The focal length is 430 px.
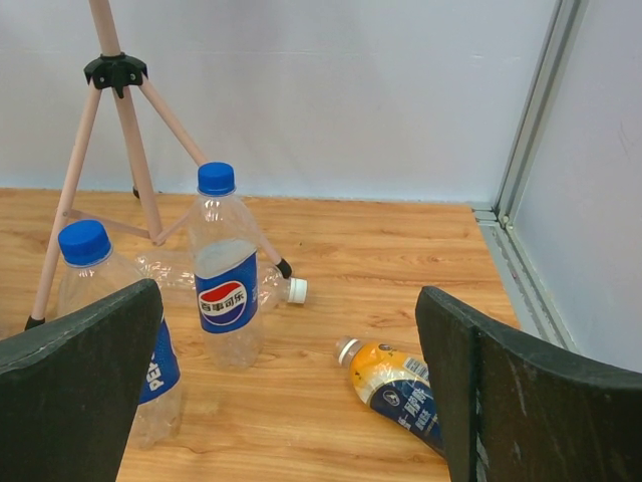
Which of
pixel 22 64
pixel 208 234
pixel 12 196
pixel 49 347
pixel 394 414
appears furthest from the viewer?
pixel 12 196

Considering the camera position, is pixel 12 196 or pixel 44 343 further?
pixel 12 196

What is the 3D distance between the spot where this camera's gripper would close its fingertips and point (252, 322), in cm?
31.1

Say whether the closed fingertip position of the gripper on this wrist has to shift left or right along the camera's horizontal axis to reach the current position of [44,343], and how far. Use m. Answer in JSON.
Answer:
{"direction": "left", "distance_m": 0.046}

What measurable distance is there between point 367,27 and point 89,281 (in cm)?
52.4

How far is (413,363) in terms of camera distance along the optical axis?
0.408 meters

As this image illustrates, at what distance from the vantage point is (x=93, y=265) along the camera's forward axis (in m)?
0.282

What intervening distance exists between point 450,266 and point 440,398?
52.2 cm

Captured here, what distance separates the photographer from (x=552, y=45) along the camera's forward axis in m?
0.616

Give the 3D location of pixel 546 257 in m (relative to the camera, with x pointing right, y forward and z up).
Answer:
(0.337, 0.655, -0.025)

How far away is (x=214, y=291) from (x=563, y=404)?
1.167ft

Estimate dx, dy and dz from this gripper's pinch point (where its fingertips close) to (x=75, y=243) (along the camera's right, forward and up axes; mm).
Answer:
(-146, 121, 16)

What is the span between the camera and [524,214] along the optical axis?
2.388 ft

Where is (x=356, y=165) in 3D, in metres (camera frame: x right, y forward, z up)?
(0.061, 0.750, 0.131)

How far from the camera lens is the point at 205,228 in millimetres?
367

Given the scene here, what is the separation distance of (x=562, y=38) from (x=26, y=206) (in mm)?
883

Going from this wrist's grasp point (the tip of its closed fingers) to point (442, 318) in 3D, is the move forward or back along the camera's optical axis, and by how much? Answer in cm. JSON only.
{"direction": "back", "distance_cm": 3.1}

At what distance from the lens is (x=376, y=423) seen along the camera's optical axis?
427mm

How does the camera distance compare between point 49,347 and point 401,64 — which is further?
point 401,64

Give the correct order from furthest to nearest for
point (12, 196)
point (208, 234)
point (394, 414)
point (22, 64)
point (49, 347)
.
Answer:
point (12, 196), point (22, 64), point (394, 414), point (208, 234), point (49, 347)

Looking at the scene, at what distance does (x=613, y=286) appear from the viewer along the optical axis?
0.502 m

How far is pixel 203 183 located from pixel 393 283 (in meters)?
0.327

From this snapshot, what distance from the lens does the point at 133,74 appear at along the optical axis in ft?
1.485

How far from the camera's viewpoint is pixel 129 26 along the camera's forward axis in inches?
24.57

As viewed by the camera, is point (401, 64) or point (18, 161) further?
point (18, 161)

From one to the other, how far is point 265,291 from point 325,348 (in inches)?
3.91

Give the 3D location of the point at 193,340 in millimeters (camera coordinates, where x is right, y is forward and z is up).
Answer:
(-151, 501, -117)
